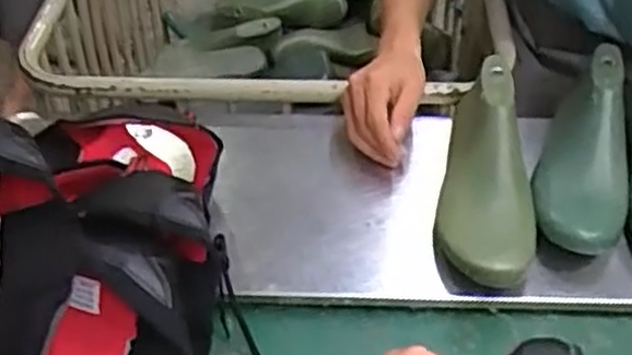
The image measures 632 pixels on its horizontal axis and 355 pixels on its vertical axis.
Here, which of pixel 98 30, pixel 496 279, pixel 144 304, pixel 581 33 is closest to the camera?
pixel 144 304

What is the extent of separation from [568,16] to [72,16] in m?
0.803

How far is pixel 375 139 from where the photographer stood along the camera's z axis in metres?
0.786

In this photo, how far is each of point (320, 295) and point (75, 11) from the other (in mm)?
837

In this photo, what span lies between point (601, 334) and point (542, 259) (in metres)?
0.080

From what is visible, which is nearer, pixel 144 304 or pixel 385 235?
pixel 144 304

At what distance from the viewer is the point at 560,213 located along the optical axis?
0.704m

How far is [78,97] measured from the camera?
83.9 cm

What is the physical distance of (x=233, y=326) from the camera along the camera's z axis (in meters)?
0.698

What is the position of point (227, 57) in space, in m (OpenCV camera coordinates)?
(-0.161, -0.221, 1.426)

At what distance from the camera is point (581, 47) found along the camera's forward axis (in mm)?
967

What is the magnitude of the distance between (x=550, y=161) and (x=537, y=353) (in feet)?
0.787

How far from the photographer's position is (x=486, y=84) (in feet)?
2.509

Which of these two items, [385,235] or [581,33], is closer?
[385,235]

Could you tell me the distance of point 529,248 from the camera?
2.201ft

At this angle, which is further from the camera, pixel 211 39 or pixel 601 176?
pixel 211 39

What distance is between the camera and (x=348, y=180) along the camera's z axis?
798 millimetres

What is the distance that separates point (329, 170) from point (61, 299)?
33.7 cm

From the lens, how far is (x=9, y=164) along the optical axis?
52.9 centimetres

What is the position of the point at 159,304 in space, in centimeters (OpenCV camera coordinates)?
(-10.7, 8.6, 54.2)

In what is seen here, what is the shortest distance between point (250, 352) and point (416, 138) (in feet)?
0.959

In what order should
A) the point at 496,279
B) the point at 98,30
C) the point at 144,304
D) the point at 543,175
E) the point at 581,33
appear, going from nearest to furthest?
the point at 144,304, the point at 496,279, the point at 543,175, the point at 581,33, the point at 98,30

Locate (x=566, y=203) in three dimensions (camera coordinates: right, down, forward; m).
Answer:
(0.224, 0.023, 0.707)
